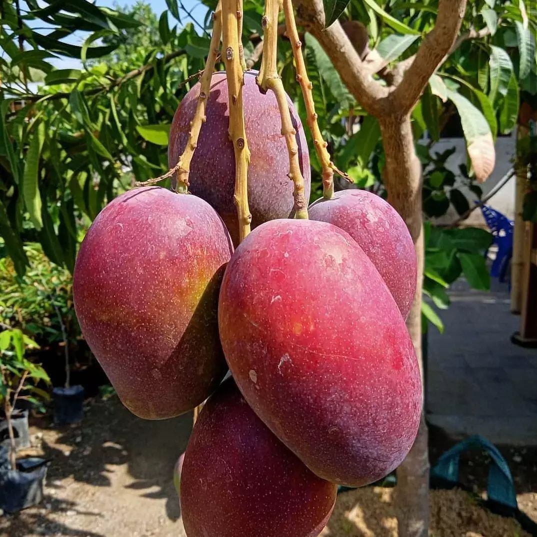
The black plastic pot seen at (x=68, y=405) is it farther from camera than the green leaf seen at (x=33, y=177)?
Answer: Yep.
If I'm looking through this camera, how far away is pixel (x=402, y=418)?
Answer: Approximately 43.7 inches.
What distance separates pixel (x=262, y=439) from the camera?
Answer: Approximately 44.7 inches.
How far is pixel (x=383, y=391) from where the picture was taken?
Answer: Approximately 43.1 inches.
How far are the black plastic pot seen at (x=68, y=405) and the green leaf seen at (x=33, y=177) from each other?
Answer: Approximately 77.6 inches.
